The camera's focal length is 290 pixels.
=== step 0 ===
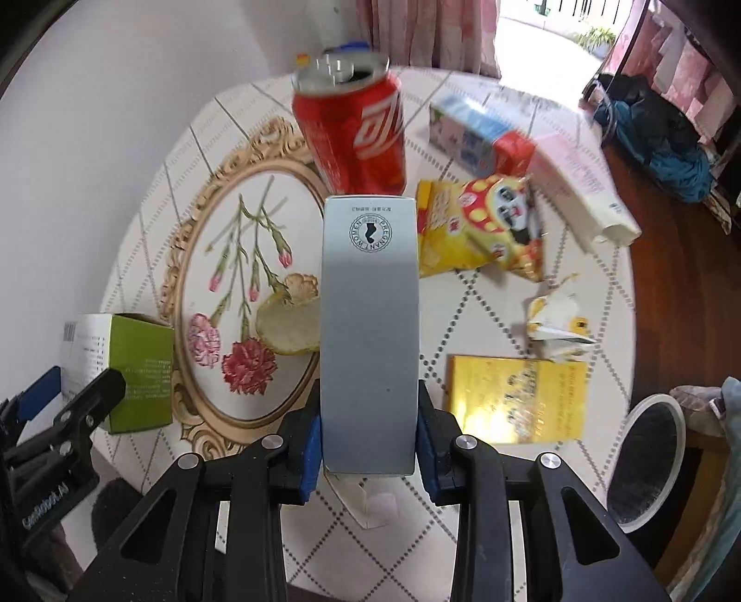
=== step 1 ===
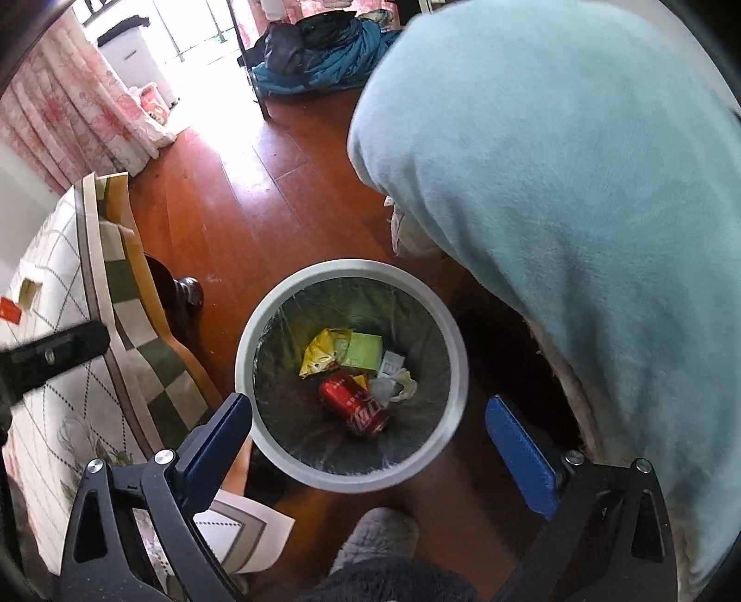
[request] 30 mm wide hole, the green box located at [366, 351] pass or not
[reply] no
